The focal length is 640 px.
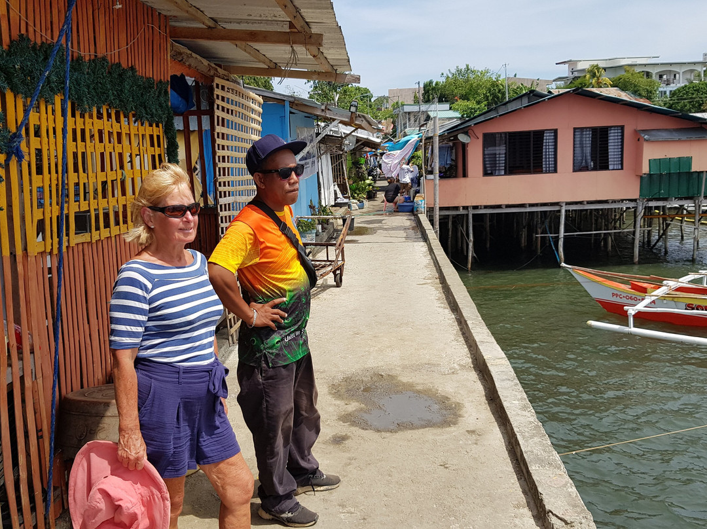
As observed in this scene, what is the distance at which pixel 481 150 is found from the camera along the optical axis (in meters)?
19.4

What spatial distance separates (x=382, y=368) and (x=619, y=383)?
6.33 metres

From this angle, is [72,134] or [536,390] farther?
[536,390]

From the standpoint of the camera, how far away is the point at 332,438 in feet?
14.8

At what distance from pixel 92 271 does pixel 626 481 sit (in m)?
6.48

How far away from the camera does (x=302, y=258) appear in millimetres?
3244

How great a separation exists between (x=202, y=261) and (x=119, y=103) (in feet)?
6.81

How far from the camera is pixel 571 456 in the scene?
26.3ft

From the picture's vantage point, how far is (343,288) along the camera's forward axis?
10.3 meters

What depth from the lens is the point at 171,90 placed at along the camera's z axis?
6746 mm

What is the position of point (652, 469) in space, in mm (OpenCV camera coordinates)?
(3628, 2478, 7770)

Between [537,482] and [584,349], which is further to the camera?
[584,349]

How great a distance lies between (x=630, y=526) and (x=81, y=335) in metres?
5.77

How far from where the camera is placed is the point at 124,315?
94.6 inches

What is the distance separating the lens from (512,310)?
16031mm

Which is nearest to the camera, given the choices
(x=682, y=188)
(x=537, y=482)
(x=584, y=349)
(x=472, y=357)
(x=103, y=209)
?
(x=537, y=482)

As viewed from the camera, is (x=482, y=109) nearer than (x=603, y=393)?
No

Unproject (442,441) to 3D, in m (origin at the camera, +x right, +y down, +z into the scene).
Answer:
(0.61, 1.21, 4.39)

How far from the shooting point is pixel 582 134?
1923 centimetres

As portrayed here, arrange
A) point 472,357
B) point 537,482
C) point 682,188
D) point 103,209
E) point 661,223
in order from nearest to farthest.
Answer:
point 537,482 < point 103,209 < point 472,357 < point 682,188 < point 661,223

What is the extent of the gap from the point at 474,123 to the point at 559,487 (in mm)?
16808

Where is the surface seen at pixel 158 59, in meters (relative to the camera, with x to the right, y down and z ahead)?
(-1.58, -1.66, 5.20)

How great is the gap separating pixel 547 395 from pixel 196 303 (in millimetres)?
8759
